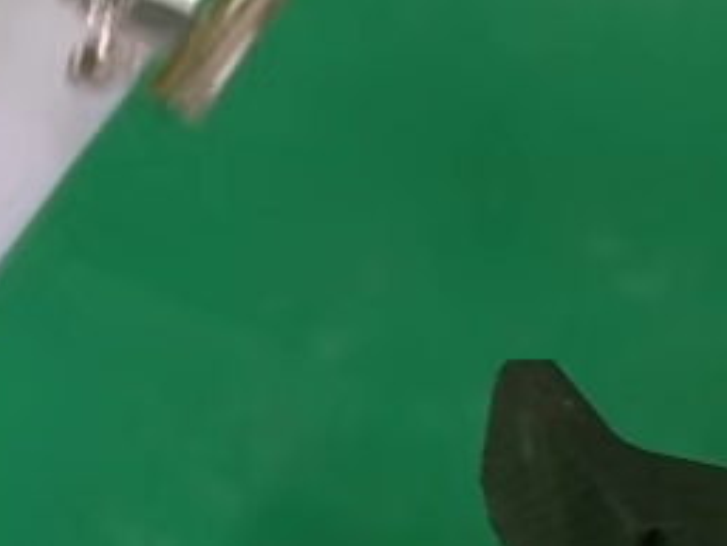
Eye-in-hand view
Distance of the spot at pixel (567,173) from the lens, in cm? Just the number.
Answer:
38.9
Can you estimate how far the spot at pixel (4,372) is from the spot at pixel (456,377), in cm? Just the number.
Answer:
12.0
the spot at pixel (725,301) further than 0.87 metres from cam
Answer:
no
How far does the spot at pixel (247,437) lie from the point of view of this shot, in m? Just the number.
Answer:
0.321
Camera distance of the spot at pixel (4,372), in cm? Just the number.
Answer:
32.3
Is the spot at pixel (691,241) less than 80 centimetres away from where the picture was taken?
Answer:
yes
